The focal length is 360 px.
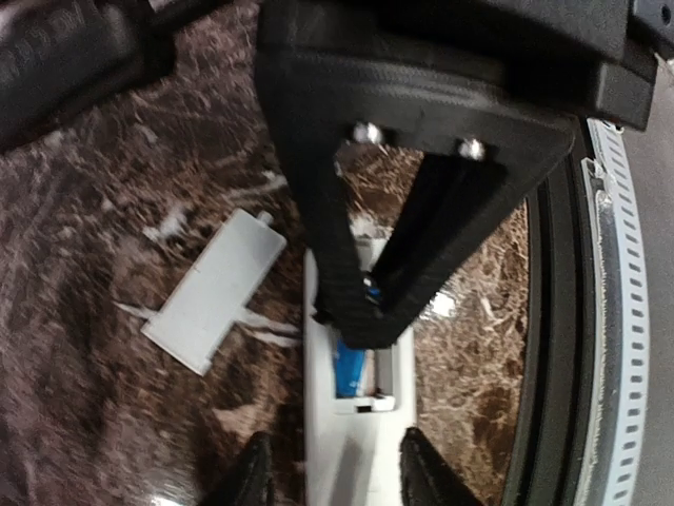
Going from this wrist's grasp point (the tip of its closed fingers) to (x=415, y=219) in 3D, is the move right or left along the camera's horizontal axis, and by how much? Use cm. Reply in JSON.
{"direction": "right", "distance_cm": 2.2}

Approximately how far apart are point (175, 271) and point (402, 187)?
0.346ft

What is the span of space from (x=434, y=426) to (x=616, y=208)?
20.2 cm

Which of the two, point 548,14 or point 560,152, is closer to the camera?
point 548,14

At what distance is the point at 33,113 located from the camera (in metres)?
0.053

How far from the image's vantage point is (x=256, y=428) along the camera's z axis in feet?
0.395

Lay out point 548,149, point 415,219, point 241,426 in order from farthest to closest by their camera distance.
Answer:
point 241,426, point 415,219, point 548,149

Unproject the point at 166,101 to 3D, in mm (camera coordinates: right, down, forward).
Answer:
(-76, -72, 149)

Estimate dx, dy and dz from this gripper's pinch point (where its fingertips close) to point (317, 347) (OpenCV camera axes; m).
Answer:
(-0.006, -0.024, 0.023)

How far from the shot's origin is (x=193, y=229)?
0.446 feet

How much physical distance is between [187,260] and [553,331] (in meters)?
0.178

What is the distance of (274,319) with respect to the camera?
0.133 metres

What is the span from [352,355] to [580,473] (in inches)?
6.39

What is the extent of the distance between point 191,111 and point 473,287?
0.153 metres

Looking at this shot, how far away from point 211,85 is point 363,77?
134 mm

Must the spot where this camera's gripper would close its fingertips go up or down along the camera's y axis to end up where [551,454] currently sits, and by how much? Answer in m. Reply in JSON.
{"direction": "down", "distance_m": 0.048}

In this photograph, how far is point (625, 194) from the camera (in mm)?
207

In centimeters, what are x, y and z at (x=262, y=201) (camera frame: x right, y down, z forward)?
(-2.7, -2.2, 14.6)

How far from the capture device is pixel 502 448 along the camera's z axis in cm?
13.7

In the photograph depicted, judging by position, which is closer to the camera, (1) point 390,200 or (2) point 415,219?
(2) point 415,219

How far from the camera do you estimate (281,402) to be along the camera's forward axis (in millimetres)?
125

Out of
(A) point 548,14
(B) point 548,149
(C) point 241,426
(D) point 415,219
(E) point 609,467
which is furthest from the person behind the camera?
(E) point 609,467

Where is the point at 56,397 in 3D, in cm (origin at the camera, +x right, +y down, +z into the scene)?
(-10.5, 5.5, 10.5)

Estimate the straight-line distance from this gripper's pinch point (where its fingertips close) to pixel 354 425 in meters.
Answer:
0.018

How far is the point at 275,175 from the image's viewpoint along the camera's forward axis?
0.493ft

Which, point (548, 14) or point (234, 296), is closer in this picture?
point (548, 14)

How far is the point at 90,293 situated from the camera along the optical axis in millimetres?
119
